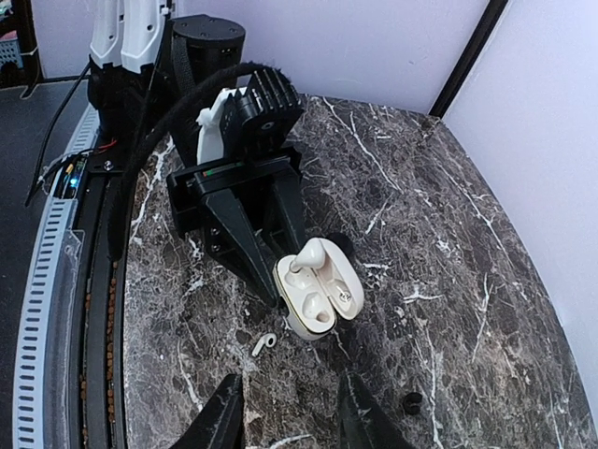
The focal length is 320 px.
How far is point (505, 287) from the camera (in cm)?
45.7
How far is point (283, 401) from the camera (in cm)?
29.1
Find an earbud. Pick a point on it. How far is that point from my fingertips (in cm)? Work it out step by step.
Where the fingertips would meet: pixel (291, 388), depth ≈ 9.4 cm
Earbud: pixel (312, 256), depth ≈ 17.7 cm
Forward = object depth - fingertip depth = 17.7 - 9.4 = 8.3 cm
Right of the fingertips ≈ 1.2 cm
Down from the fingertips ≈ -3.5 cm
Total distance = √(forward² + right² + down²) = √(8.3² + 1.2² + (-3.5)²) = 9.1 cm
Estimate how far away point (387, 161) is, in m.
0.575
